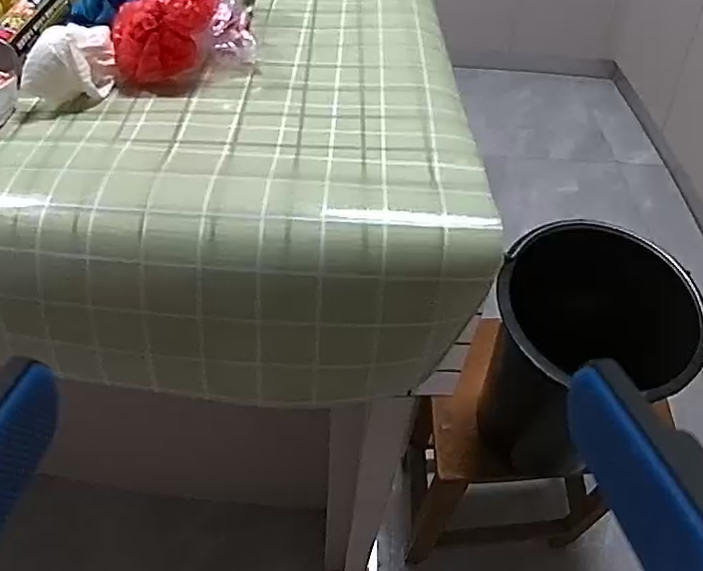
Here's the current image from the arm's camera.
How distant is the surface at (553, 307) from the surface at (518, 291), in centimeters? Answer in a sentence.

The segment joining the surface at (518, 291) and the surface at (553, 307) has a length of 9.1 cm.

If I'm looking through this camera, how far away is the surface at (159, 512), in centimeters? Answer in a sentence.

The camera is separated from the surface at (159, 512) by 108.3 cm.

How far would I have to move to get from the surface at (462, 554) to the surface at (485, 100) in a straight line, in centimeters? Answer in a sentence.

The surface at (462, 554) and the surface at (485, 100) sit about 153.9 cm from each other.

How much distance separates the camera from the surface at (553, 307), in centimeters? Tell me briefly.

The surface at (553, 307) is at a depth of 73.2 cm.

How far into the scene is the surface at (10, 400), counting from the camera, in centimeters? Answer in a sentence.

Looking through the camera, the surface at (10, 400) is about 9.5 cm away.

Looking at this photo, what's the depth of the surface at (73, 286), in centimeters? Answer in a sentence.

The distance from the camera to the surface at (73, 286) is 36.3 cm.

